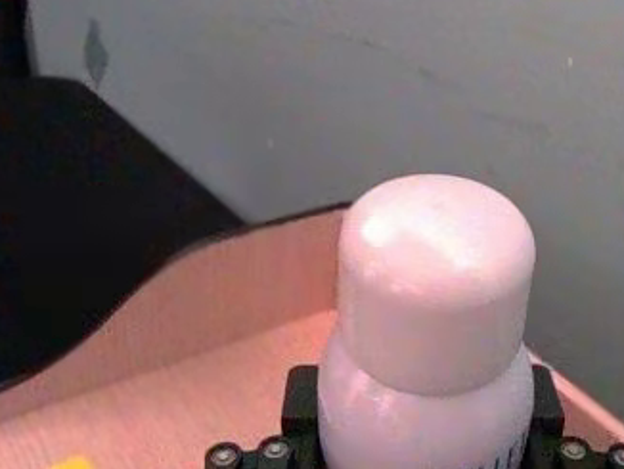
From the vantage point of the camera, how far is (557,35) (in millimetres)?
313

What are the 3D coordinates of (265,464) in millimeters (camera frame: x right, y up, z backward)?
(-8, -41, -142)

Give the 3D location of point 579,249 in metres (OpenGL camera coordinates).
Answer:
(0.123, -0.007, -0.340)

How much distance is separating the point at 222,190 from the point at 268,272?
0.30m

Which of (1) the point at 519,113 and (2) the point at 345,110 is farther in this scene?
(2) the point at 345,110

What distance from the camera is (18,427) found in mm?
301

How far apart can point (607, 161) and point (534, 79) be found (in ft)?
0.17

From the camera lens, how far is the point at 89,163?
67.7 centimetres

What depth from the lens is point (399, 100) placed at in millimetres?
415

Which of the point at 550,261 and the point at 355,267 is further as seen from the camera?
the point at 550,261

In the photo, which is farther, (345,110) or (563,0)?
(345,110)

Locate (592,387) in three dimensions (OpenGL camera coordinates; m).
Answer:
(0.134, -0.073, -0.358)

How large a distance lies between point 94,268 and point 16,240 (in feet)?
0.23

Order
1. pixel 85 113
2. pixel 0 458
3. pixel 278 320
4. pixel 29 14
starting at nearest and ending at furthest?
pixel 0 458
pixel 278 320
pixel 85 113
pixel 29 14

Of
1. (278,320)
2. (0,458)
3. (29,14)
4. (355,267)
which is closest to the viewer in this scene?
(355,267)

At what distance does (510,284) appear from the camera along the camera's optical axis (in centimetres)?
12.0

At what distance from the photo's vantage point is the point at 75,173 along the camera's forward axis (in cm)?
65.8

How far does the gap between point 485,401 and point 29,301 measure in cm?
42.8

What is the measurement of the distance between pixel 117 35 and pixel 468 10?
0.47 m

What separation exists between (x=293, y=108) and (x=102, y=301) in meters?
0.18

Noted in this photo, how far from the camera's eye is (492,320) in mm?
121

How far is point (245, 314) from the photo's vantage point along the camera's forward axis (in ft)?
1.12

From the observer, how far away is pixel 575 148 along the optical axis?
324mm
